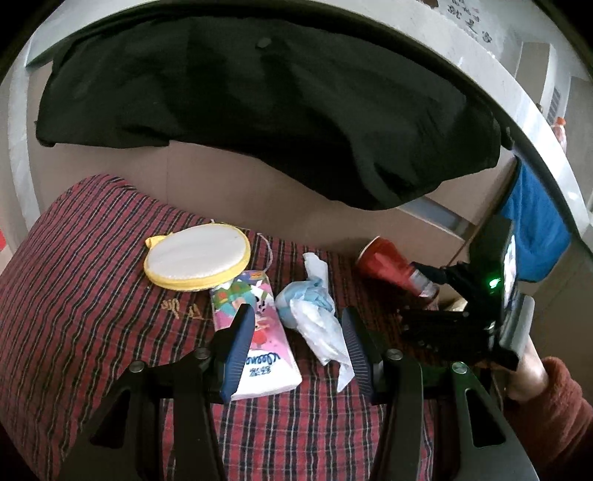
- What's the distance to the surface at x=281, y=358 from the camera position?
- The distance between the lens and the surface at x=281, y=358 is 6 inches.
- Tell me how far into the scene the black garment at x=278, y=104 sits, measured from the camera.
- The black garment at x=278, y=104 sits 6 inches from the camera.
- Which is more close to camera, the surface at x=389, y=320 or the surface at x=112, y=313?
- Weighing the surface at x=389, y=320 against the surface at x=112, y=313 for camera distance, the nearer is the surface at x=112, y=313.
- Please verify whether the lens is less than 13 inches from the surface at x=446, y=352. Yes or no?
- yes
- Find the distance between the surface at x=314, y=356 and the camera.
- The surface at x=314, y=356 is at a depth of 7 inches.
